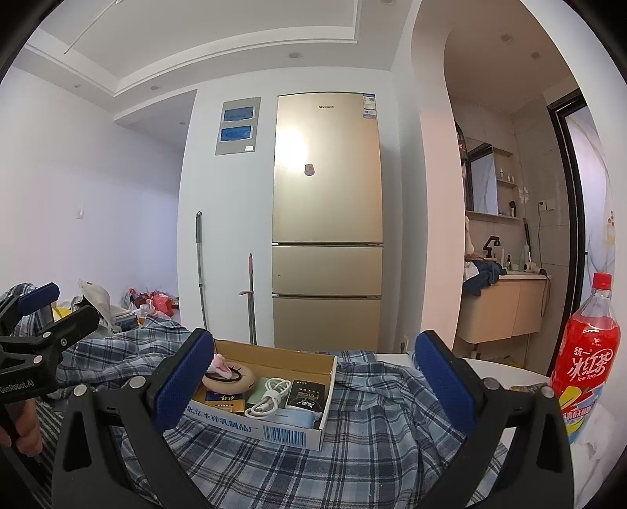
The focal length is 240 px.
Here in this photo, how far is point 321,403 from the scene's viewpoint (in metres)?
0.283

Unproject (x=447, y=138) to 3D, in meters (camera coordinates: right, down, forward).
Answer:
(0.775, -0.708, 1.089)

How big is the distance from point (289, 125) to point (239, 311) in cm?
130.8

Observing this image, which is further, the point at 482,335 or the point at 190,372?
the point at 482,335

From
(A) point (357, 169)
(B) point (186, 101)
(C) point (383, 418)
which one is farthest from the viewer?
(B) point (186, 101)

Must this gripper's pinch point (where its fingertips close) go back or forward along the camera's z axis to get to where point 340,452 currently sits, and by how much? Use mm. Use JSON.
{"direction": "forward", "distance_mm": 79}

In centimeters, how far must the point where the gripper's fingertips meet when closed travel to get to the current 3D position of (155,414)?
9.3

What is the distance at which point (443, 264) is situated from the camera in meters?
1.147

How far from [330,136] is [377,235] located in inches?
21.45

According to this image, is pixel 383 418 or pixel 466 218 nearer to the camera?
pixel 383 418

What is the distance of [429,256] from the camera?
1152mm

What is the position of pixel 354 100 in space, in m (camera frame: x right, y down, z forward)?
(0.223, -0.849, 1.049)

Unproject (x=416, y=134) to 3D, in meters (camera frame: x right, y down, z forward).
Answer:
(0.620, -0.758, 1.197)

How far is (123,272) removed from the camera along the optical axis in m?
2.359

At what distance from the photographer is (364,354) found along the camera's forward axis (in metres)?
0.473

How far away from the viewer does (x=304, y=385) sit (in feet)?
1.037

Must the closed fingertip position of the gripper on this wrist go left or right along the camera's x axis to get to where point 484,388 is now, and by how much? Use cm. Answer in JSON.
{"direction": "right", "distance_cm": 5.8}

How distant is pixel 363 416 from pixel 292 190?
1013mm

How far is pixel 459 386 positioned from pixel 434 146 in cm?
139.3

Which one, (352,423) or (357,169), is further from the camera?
(357,169)

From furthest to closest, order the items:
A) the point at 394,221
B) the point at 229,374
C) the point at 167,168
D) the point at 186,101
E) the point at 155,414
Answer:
1. the point at 167,168
2. the point at 186,101
3. the point at 394,221
4. the point at 229,374
5. the point at 155,414

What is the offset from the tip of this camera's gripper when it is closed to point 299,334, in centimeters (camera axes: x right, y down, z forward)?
(-6.7, 32.5, 102.6)

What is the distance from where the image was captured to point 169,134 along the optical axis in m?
2.564

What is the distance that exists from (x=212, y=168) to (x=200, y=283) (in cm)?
89.7

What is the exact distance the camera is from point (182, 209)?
1.701 meters

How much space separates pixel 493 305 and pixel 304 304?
110.9 centimetres

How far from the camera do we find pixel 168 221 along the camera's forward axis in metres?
3.146
